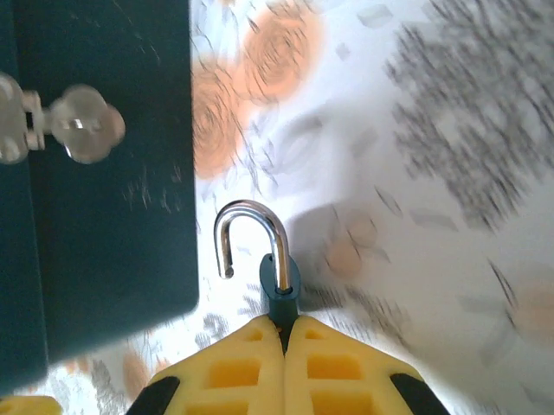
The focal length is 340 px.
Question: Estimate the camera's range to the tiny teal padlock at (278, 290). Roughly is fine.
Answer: ~9 cm

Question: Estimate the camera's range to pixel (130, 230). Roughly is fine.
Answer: ~12 cm

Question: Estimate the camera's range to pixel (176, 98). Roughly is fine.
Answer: ~13 cm

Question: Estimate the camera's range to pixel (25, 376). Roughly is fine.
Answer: ~10 cm

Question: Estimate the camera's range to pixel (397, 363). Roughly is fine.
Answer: ~7 cm

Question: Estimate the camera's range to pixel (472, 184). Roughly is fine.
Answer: ~8 cm

